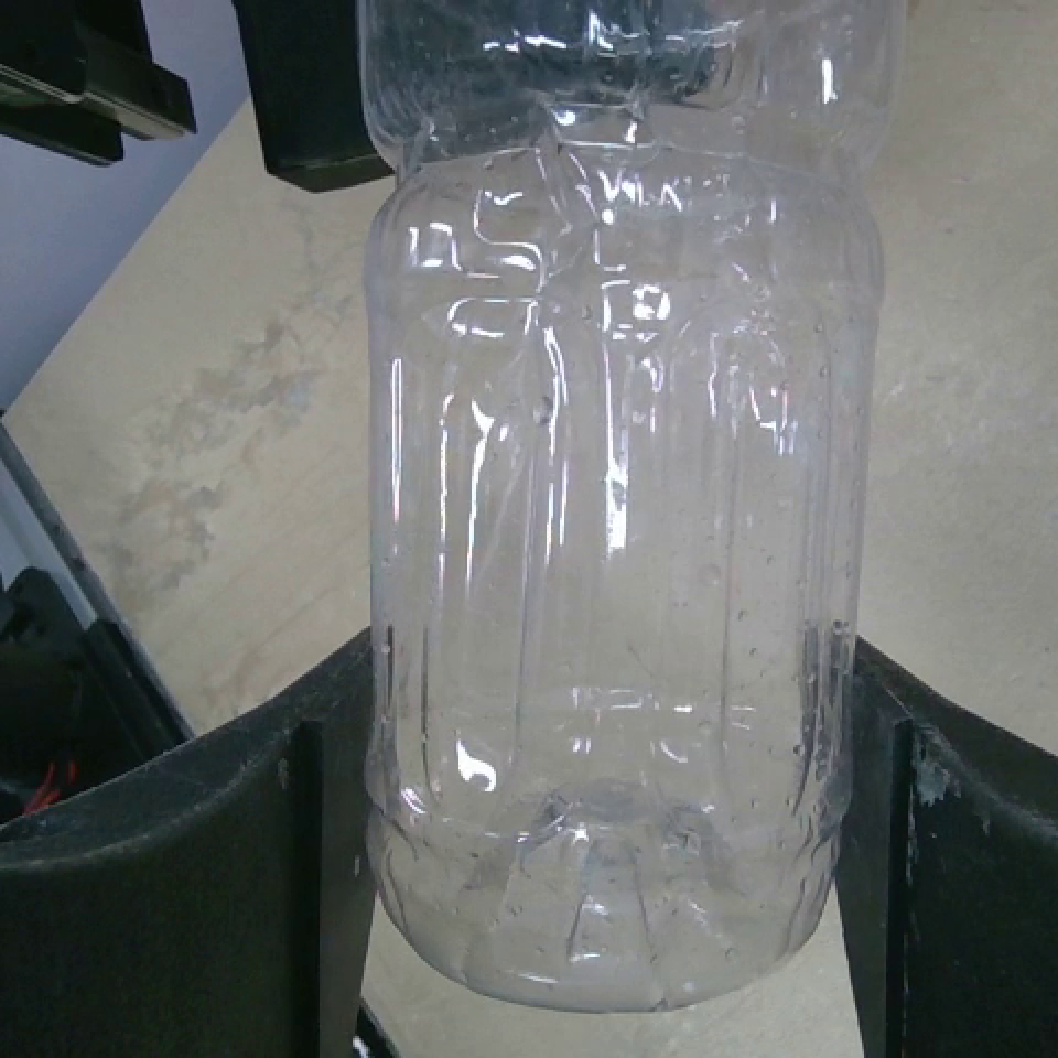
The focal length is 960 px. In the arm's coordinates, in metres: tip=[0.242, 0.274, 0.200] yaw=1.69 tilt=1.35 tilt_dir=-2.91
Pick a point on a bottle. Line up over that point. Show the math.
Bottle: pixel (622, 254)
Where the gripper would land: (881, 807)
Gap right in the image ≈ 0.035 m (measured in the arm's xy plane; from this camera angle, the point appears left of the landing spot)
Gap up in the image ≈ 0.014 m
Image right, in the arm's axes = (cos(yaw), sin(yaw)) = (cos(1.69), sin(1.69)) = (-0.119, 0.993)
Image up, in the arm's axes = (-sin(yaw), cos(yaw)) = (-0.993, -0.119)
Move = gap right × image right + gap up × image up = 0.035 × (-0.119, 0.993) + 0.014 × (-0.993, -0.119) = (-0.018, 0.033) m
New position = tip + move = (0.242, 0.274) + (-0.018, 0.033) = (0.224, 0.307) m
Distance to move = √((-0.018)² + 0.033²) = 0.038 m
Lined up already (within 0.02 m)? 0.038 ≥ 0.02, so no
